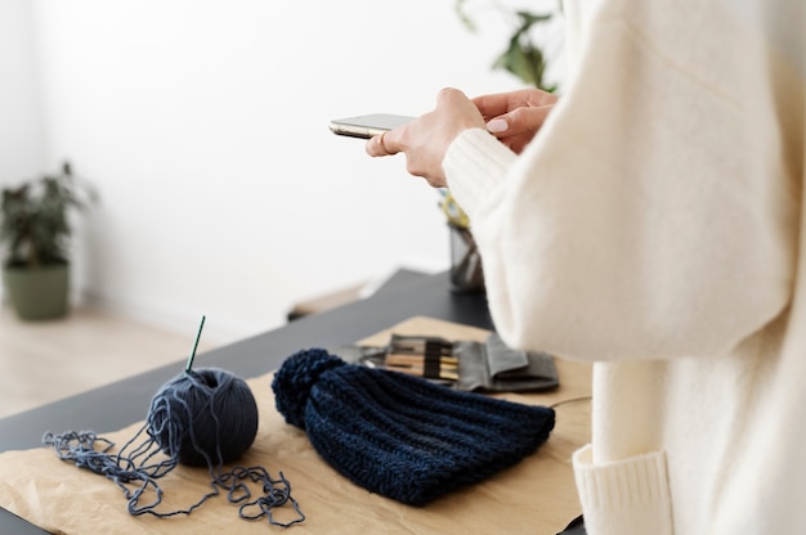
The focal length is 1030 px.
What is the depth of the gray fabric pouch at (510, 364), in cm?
135.8
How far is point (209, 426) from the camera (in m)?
1.09
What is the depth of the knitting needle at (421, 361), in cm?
138.9
